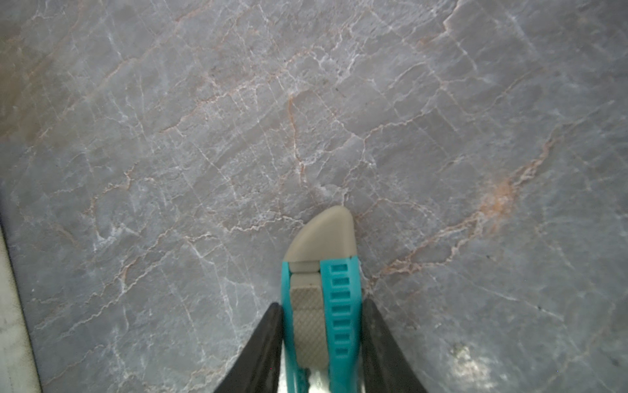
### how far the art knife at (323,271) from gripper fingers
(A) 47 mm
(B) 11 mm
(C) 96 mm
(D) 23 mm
(D)

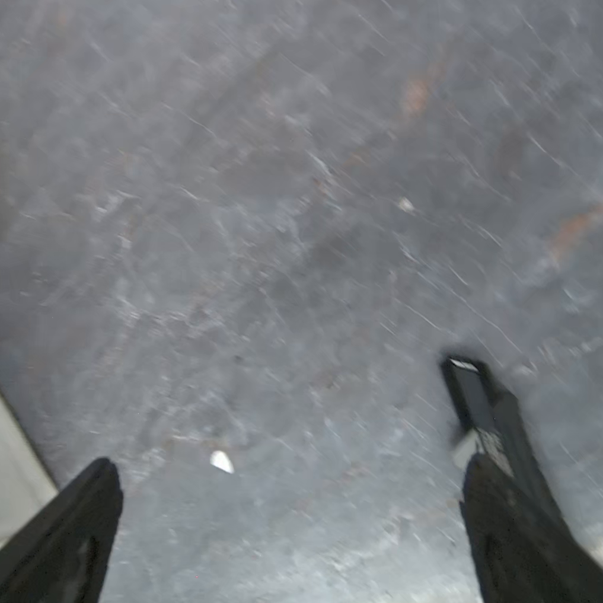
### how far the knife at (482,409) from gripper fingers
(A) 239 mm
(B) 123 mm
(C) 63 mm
(B)

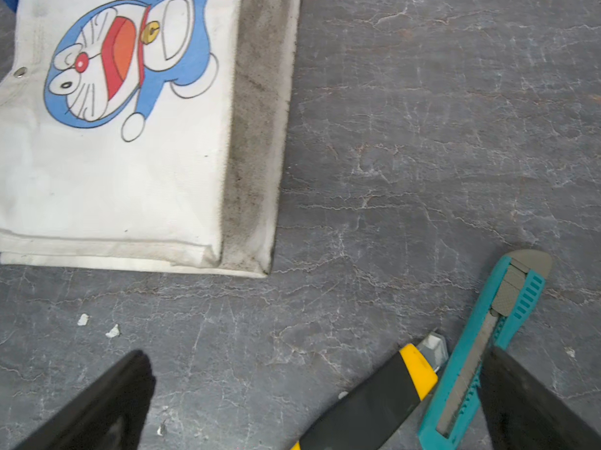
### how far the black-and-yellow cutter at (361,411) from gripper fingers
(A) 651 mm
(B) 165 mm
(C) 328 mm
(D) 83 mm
(B)

